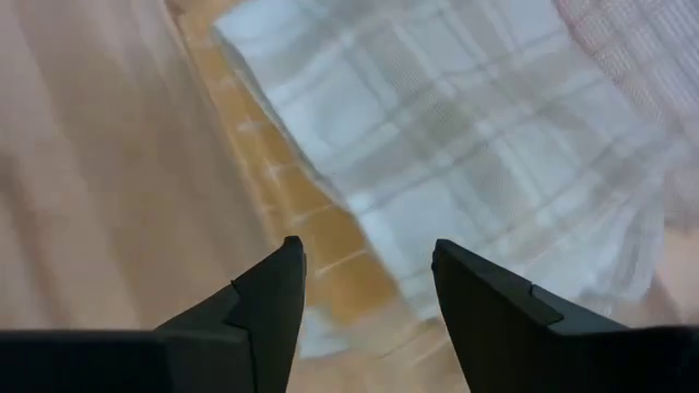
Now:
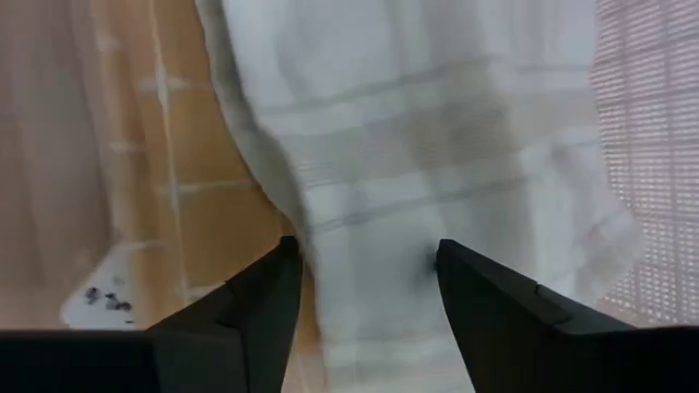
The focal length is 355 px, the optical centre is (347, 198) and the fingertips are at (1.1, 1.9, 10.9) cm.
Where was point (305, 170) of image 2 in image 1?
[345, 189]
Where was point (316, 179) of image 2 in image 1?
[352, 191]
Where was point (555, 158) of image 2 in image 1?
[540, 113]
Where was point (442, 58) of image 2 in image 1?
[404, 93]
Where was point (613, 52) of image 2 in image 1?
[588, 3]
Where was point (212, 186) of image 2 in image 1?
[314, 212]
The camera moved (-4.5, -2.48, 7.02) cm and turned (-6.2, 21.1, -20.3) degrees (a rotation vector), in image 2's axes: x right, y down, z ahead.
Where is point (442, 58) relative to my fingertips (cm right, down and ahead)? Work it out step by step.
In image 1: (404, 93)
Lens distortion: small
Corrected for the turn = (404, 93) rotated by (6.2, -21.1, 20.3) degrees = (315, 55)
Parallax in x = 315 - 442 = -127 px
Pixels from centre = 315 - 347 = -32 px
Depth = (focal length * move right - pixels from centre * move ahead) / parallax = (355 * (-4.5) - (-32) * 7.02) / (-127) = (-1597.5 - (-224.64)) / (-127) = -1372.86 / (-127) = 10.8 cm
Right of the camera = (x - centre x) * depth / focal length = (442 - 347) * 10.8 / 355 = 2.9 cm
Down from the camera = (y - centre y) * depth / focal length = (58 - 198) * 10.8 / 355 = -4.3 cm
Offset = (right, down, depth) - fingertips = (2.9, -4.3, 10.8) - (1.1, 1.9, 10.9) = (1.8, -6.2, -0.1) cm
If I closed now, would that point be between the fingertips? no
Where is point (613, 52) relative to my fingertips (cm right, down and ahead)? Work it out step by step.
In image 1: (588, 3)
Lens distortion: small
Corrected for the turn = (588, 3) rotated by (6.2, -21.1, 20.3) degrees = (487, 56)
Parallax in x = 487 - 613 = -126 px
Pixels from centre = 487 - 347 = 140 px
Depth = (focal length * move right - pixels from centre * move ahead) / parallax = (355 * (-4.5) - 140 * 7.02) / (-126) = (-1597.5 - 982.8) / (-126) = -2580.3 / (-126) = 20.5 cm
Right of the camera ≈ 15.6 cm
Down from the camera ≈ -8.5 cm
Offset = (right, down, depth) - fingertips = (15.6, -8.5, 20.5) - (1.1, 1.9, 10.9) = (14.5, -10.4, 9.6) cm
If I closed now, would that point be between the fingertips? no
